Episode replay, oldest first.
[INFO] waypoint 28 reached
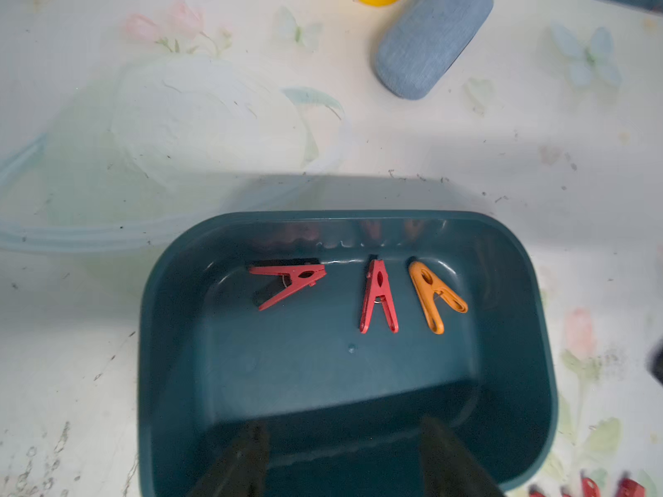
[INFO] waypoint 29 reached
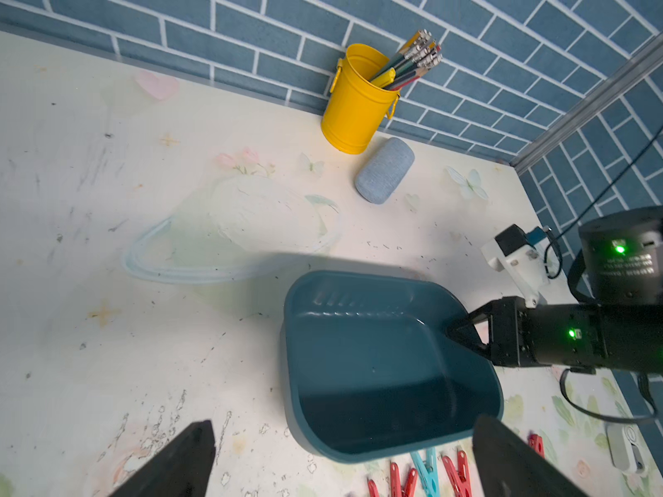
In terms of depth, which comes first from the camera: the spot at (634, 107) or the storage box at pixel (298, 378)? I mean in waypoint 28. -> Should be the storage box at pixel (298, 378).
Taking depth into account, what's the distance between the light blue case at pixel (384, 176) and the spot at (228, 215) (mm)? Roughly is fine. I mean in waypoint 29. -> It's about 244 millimeters.
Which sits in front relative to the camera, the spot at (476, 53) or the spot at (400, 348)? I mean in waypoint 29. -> The spot at (400, 348), I think.
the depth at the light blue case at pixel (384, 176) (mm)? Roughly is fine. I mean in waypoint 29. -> 453 millimeters.
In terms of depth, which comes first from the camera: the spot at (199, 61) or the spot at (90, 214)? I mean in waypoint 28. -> The spot at (90, 214) is closer.
